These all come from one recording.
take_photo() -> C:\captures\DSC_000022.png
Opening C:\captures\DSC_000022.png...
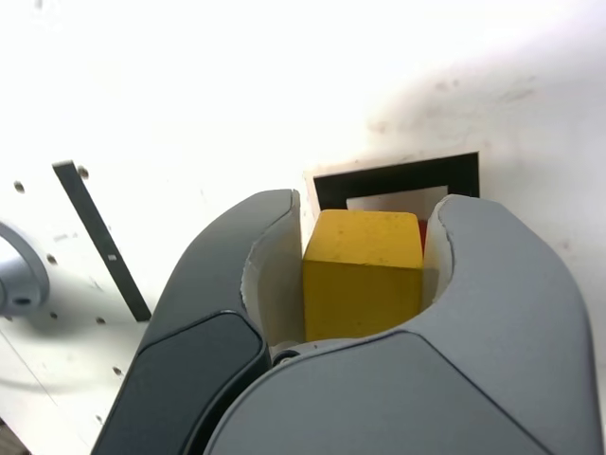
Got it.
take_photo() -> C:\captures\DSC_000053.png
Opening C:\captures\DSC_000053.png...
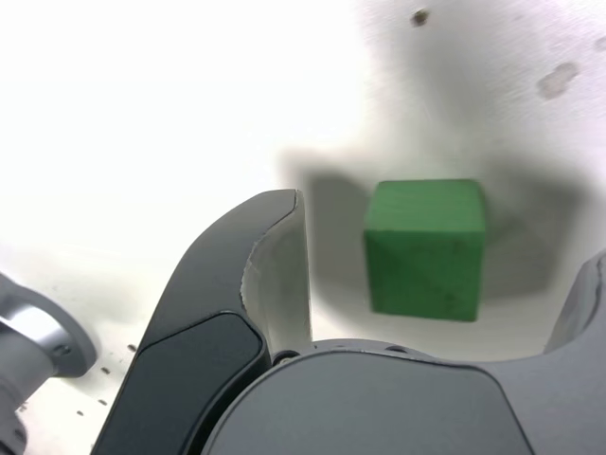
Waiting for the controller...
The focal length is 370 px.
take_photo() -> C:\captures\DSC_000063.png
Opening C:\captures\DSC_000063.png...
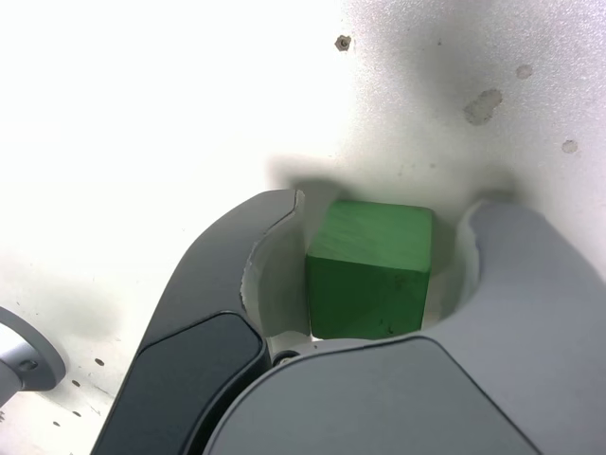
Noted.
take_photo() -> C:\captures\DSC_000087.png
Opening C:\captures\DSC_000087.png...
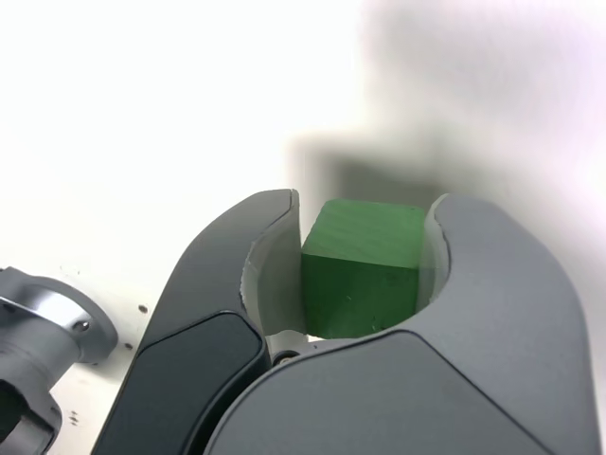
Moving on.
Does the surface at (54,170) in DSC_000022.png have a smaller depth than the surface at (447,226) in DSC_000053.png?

no

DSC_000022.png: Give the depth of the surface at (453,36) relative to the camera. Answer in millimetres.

185

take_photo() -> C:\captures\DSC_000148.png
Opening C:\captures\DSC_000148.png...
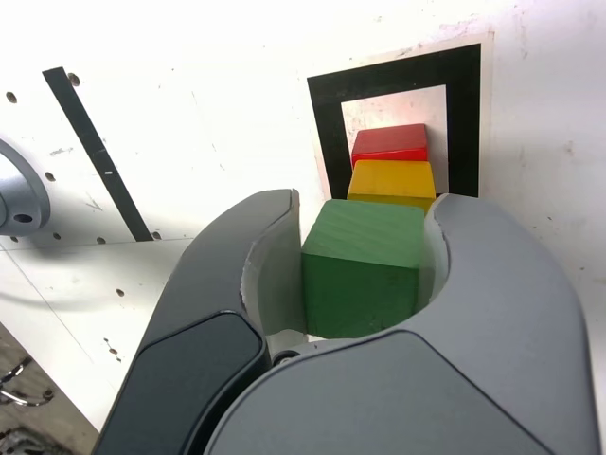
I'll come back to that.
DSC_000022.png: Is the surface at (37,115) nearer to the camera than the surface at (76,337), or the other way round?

surface at (37,115)

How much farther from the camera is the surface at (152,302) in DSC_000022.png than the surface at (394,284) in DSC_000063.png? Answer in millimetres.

203

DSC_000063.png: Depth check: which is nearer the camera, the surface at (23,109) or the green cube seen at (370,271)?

green cube seen at (370,271)

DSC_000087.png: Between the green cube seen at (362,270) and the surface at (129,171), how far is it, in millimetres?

187

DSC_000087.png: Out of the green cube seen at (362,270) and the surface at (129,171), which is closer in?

green cube seen at (362,270)

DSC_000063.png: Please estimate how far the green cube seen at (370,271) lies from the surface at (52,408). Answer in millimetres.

443

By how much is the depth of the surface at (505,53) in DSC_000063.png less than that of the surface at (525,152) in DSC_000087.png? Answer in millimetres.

64

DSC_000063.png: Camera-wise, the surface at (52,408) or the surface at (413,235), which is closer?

surface at (413,235)

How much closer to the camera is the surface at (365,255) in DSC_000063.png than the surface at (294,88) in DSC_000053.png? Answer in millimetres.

35

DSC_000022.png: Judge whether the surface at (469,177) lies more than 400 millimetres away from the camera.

no

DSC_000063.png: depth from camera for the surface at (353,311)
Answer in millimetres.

122

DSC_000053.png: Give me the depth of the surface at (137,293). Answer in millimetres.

263

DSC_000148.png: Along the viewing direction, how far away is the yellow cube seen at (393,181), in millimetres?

180

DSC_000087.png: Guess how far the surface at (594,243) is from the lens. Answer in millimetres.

191

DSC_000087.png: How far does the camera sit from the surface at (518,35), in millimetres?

151

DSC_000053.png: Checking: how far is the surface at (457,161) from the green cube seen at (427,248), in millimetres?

42

